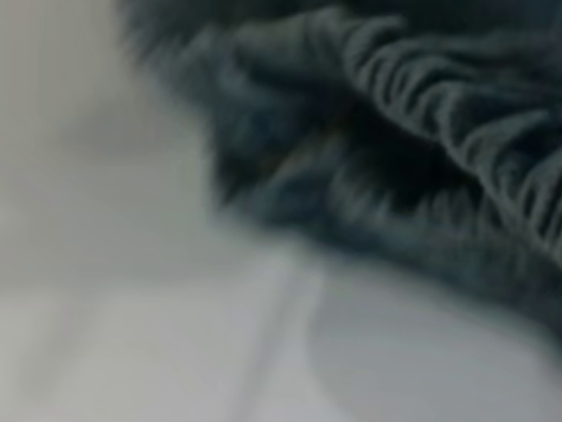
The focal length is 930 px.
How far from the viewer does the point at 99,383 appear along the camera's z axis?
0.293 m

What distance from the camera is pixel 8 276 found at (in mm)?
277

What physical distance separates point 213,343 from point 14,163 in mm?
83

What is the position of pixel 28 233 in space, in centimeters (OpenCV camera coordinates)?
(-7.2, 0.6, 27.6)

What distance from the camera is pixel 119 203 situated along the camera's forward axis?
0.283m

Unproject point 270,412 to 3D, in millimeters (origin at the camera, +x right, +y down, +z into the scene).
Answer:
(-3, 67, 313)

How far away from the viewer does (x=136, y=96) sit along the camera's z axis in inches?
10.91

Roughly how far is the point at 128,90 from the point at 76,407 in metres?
0.098

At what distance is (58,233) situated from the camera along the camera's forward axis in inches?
10.99

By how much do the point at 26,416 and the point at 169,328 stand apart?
0.048 meters

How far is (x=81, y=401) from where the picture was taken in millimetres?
293

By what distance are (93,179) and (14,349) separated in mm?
55

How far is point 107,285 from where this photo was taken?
0.287 m

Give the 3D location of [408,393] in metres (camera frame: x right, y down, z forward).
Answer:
(0.044, 0.063, 0.321)

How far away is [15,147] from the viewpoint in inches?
10.62

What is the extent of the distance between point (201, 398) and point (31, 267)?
6.9 centimetres

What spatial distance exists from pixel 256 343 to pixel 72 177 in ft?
0.262

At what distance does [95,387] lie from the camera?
293 mm
